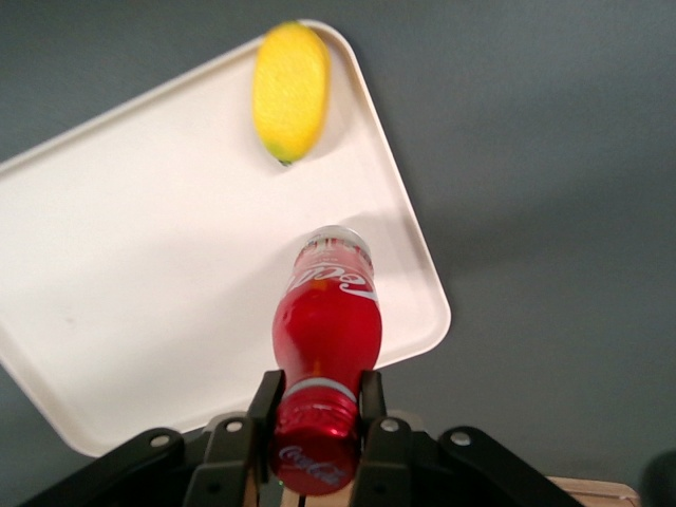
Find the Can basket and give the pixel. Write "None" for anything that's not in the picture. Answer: None
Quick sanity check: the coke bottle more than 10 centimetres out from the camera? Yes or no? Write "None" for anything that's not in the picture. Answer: yes
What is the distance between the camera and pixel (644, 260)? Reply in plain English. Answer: Estimated at 31.4 centimetres.
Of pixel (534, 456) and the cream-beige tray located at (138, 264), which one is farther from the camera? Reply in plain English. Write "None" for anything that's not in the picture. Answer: That's pixel (534, 456).
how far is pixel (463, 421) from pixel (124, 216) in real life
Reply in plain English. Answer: Looks like 33.4 centimetres.
